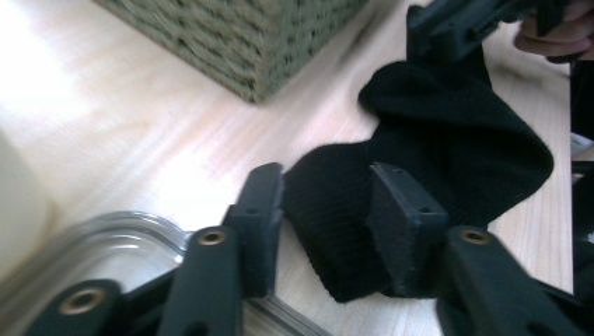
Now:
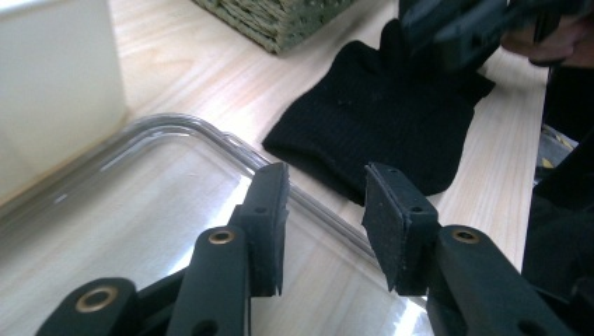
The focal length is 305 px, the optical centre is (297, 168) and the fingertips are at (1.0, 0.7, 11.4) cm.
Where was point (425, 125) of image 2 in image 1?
[451, 175]
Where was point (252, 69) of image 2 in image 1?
[226, 126]
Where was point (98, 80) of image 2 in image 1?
out of view
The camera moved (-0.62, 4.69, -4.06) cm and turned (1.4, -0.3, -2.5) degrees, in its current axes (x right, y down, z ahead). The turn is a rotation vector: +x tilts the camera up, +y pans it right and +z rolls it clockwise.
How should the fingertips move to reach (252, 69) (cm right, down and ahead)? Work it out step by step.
Same point in image 1: (226, 126)
Lens distortion: small
Corrected for the turn = (226, 126) rotated by (-1.4, 0.3, 2.5) degrees = (230, 131)
Shift in y = 131 - 69 = 62 px
Pixels from centre = 131 - 168 = -37 px
Depth = (focal length · move down - pixels from centre · move ahead) / shift = (305 · 4.69 - (-37) · (-4.06)) / 62 = (1430.45 - 150.22) / 62 = 1280.23 / 62 = 20.6 cm
Right of the camera = (x - centre x) · depth / focal length = (252 - 297) · 20.6 / 305 = -3.0 cm
Down from the camera = (y - centre y) · depth / focal length = (69 - 168) · 20.6 / 305 = -6.7 cm
Offset = (right, down, depth) - fingertips = (-3.0, -6.7, 20.6) - (1.0, 0.7, 11.4) = (-4.0, -7.4, 9.2) cm
Between the fingers? no
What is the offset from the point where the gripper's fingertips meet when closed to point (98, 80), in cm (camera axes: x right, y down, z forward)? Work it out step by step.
Same point in image 1: out of view, so can't triangulate
Depth by eye ≈ 12.5 cm
Right of the camera = (x - centre x) · depth / focal length = (98 - 297) · 12.5 / 305 = -8.2 cm
Down from the camera = (y - centre y) · depth / focal length = (80 - 168) · 12.5 / 305 = -3.6 cm
Offset = (right, down, depth) - fingertips = (-8.2, -3.6, 12.5) - (1.0, 0.7, 11.4) = (-9.2, -4.3, 1.1) cm
Between the fingers? no
